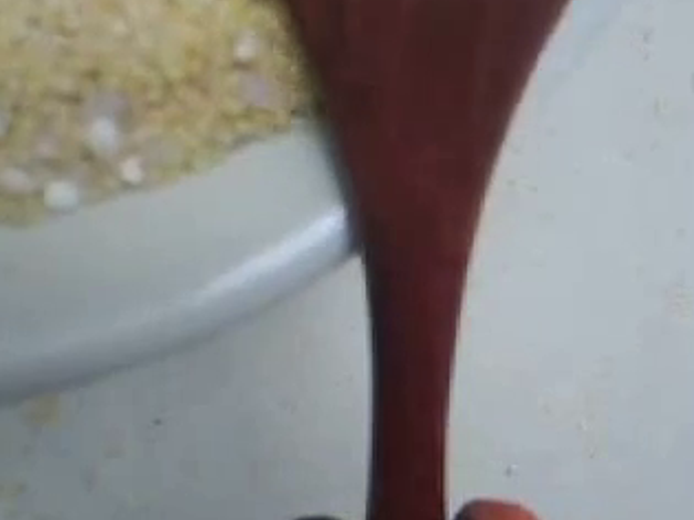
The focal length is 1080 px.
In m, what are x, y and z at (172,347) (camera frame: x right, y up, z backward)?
(-0.015, -0.008, -0.097)

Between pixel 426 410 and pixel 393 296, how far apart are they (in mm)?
12

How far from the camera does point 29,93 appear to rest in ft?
0.290

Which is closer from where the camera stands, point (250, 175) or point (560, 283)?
point (250, 175)

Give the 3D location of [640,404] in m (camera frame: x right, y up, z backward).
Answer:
(0.076, -0.037, -0.277)

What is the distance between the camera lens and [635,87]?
7.85 inches

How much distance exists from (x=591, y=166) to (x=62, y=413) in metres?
0.106

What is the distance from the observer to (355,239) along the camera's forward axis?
102mm

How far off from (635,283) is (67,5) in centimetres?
17.7

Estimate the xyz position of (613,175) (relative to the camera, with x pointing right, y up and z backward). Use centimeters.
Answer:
(5.2, 1.7, -21.2)

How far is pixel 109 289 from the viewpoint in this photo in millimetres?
95

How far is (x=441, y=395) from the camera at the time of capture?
10.4cm

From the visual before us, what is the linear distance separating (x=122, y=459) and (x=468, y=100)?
115 mm

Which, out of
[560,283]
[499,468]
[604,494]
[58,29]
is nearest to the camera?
[58,29]

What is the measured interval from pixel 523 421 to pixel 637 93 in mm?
86

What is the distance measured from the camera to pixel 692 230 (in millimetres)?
239

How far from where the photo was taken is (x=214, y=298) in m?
0.097

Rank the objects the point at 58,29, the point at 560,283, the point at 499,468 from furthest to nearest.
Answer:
1. the point at 499,468
2. the point at 560,283
3. the point at 58,29

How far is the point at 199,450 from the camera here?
0.646 ft

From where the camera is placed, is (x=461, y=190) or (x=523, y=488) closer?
(x=461, y=190)

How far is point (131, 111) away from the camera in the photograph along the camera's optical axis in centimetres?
9.4

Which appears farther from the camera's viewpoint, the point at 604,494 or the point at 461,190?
the point at 604,494
